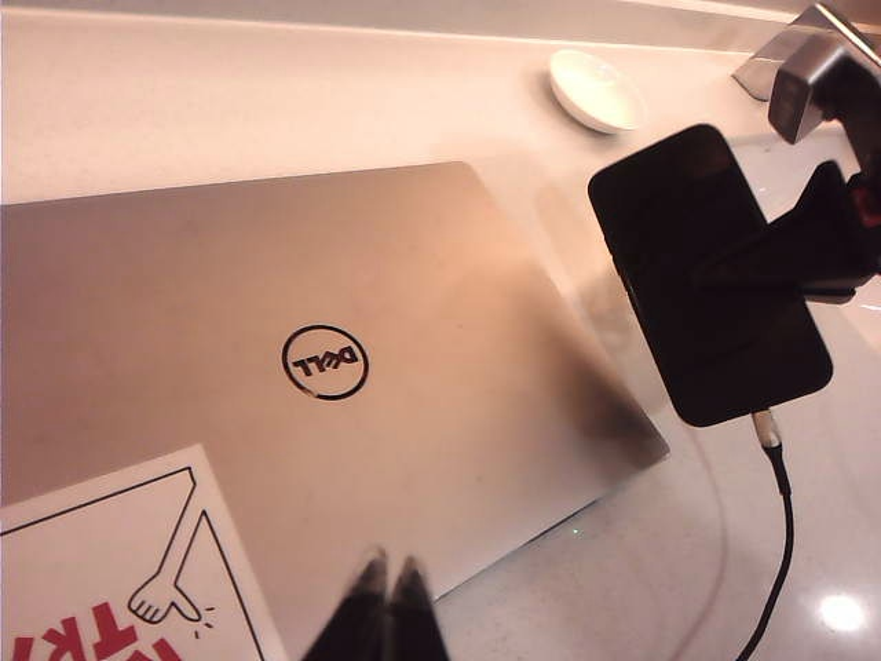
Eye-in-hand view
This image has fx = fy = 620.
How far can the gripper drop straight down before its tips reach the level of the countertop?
about 169mm
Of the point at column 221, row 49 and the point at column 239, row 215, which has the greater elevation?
the point at column 239, row 215
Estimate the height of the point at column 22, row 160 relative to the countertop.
about 0mm
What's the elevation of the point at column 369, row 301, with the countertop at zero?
about 20mm
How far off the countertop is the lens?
about 264mm
